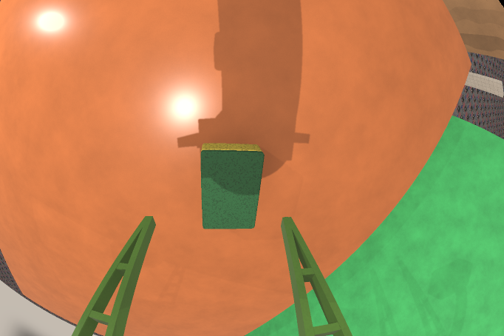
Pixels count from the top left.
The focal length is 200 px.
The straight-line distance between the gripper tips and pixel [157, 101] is 13.9 cm.
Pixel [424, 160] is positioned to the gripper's right.
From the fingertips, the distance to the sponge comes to 9.8 cm.
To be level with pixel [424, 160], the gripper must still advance 15.1 cm.
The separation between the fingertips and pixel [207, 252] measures 19.4 cm.
